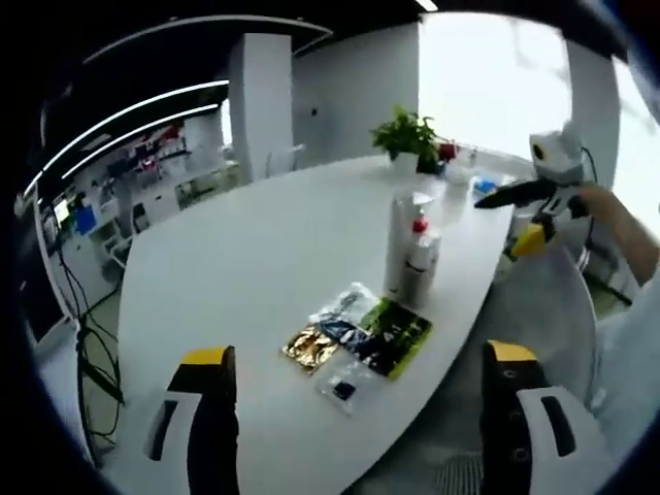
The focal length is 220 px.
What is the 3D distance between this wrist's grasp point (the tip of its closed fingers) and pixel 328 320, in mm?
213

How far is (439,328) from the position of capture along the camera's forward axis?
12.07 inches

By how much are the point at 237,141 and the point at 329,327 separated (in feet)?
9.46

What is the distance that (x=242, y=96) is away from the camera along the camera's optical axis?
5.955 ft

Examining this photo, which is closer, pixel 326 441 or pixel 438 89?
pixel 326 441

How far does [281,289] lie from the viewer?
390mm

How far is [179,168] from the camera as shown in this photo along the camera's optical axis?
1945 millimetres

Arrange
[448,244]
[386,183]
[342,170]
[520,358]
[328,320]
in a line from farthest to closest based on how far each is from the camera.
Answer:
[342,170], [386,183], [448,244], [328,320], [520,358]

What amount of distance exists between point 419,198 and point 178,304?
19.51 inches

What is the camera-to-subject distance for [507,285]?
1.181 feet

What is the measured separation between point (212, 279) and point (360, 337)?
1.118 ft

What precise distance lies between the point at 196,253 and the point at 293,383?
0.47 m

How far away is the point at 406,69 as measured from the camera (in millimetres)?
1739

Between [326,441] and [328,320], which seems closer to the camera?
[326,441]

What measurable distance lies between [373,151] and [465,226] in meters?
2.33

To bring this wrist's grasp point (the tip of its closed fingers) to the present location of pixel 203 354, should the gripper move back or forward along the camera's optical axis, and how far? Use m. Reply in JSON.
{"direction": "back", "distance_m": 0.043}

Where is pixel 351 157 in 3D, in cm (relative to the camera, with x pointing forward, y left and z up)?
(279.8, 0.7, 132.8)

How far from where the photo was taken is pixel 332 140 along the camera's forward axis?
279.8cm

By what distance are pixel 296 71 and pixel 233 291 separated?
3.55m

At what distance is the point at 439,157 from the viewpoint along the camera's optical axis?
1100 mm

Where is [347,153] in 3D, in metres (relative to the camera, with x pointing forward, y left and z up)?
(2.793, 0.064, 1.392)

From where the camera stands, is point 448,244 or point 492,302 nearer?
point 492,302

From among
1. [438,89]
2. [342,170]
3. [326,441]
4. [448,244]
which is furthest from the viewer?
[438,89]

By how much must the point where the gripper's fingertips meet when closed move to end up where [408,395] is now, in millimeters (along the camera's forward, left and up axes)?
(98, -73, -123)

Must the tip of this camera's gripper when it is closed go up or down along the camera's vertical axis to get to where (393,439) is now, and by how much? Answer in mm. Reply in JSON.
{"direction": "down", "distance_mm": 156}

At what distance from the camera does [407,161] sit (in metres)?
1.01

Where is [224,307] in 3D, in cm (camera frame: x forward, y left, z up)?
(34.6, 23.5, -9.8)
